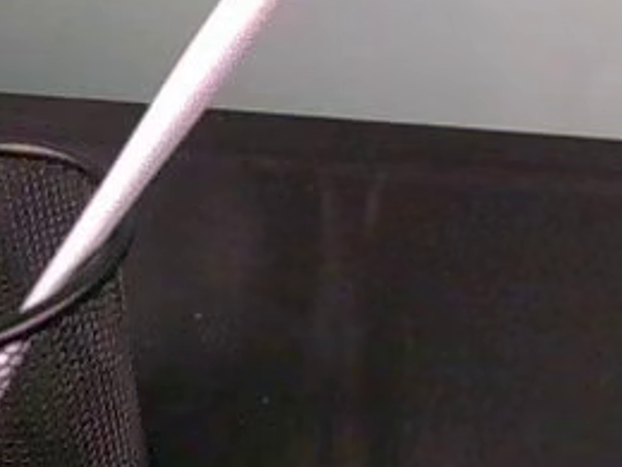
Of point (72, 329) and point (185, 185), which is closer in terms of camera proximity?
point (72, 329)

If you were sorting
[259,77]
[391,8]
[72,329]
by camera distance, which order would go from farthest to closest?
[259,77] → [391,8] → [72,329]

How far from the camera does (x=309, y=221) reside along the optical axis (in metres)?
0.411

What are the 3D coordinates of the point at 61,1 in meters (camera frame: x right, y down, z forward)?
(-0.210, -0.197, 0.802)

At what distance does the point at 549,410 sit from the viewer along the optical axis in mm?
331

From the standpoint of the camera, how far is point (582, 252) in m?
0.394

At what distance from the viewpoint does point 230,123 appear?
0.465 m

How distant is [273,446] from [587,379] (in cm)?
11.6

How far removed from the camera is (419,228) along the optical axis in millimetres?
407

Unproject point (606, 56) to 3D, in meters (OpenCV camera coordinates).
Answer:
(0.246, -0.147, 0.759)

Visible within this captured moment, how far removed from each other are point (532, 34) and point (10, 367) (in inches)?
24.66

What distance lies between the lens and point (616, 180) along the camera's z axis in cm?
43.3

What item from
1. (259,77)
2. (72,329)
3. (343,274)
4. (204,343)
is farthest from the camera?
(259,77)

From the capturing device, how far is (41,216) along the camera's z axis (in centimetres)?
27.7

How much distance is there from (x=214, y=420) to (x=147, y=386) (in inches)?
1.19

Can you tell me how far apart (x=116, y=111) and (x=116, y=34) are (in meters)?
0.360

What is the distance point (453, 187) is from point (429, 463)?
0.491ft

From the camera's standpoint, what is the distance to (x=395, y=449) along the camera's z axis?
321 millimetres

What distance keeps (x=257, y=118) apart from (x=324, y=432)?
0.621ft

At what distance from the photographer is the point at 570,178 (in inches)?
17.11

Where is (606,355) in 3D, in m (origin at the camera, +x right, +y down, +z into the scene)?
(0.111, 0.046, 0.350)

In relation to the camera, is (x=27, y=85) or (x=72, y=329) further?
(x=27, y=85)

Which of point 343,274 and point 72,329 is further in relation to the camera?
point 343,274
